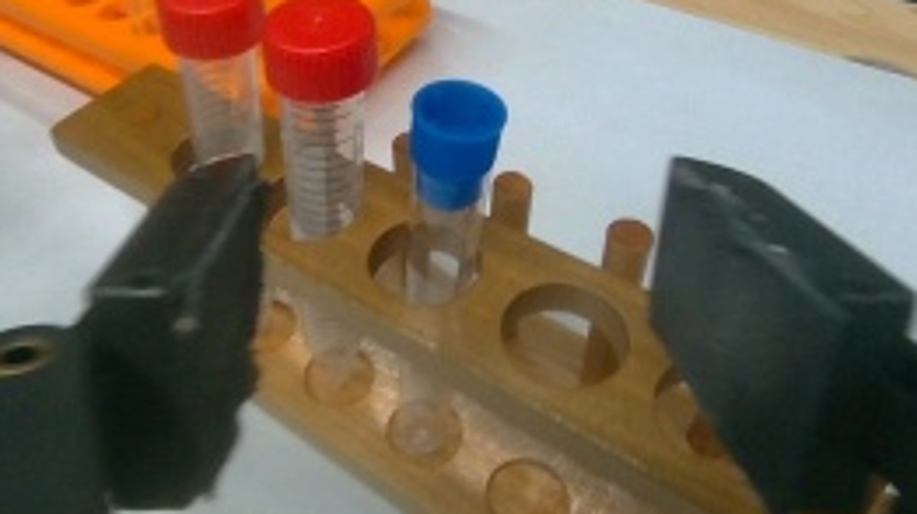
> How far away does the blue cap at pixel <460, 113> sit from the point where this was shot? In centimetres, please. Number only.
13.0
> will need to grip the blue cap at pixel <460, 113>, how wide is it
In centimetres, please. Number only.
1.5
> Give an estimate of the overall length of the blue cap at pixel <460, 113>. In centimetres, please. Number only.
2.2
